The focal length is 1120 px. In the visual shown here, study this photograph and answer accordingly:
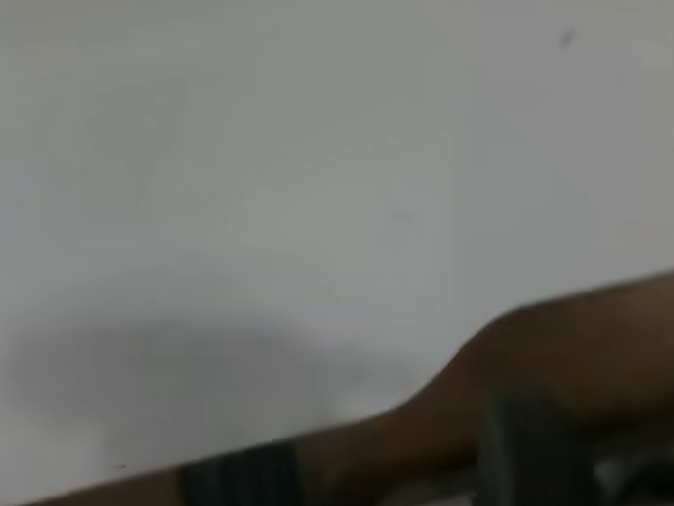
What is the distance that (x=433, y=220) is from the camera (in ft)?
1.222

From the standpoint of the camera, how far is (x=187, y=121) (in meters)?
0.357

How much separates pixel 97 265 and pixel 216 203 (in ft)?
0.140

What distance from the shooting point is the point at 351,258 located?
1.193 ft

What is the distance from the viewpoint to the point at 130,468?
1.161 feet

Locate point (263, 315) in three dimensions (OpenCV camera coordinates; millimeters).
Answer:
(-23, 20, 356)

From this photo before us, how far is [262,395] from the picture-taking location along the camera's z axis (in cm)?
35.6

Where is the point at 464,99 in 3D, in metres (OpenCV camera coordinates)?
(0.043, -0.052, 0.377)

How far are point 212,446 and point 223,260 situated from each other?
60 millimetres

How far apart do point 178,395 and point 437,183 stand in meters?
0.110

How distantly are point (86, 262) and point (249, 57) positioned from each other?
3.36 inches

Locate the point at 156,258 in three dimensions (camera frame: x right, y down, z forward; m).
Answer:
(-0.057, 0.002, 0.351)

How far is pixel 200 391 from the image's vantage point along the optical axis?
351 mm

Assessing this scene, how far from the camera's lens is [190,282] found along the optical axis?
0.352 meters

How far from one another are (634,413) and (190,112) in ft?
0.634

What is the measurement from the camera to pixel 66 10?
0.354 meters

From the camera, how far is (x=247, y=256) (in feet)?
1.169

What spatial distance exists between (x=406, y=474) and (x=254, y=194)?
111 mm
